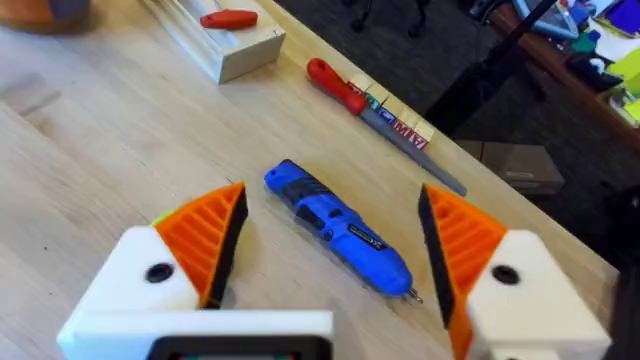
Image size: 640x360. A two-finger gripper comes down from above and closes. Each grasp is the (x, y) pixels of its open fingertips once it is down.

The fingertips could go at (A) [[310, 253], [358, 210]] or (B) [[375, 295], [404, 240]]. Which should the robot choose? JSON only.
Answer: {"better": "A", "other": "off_balance"}

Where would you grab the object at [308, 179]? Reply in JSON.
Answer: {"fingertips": [[322, 265], [376, 230]]}

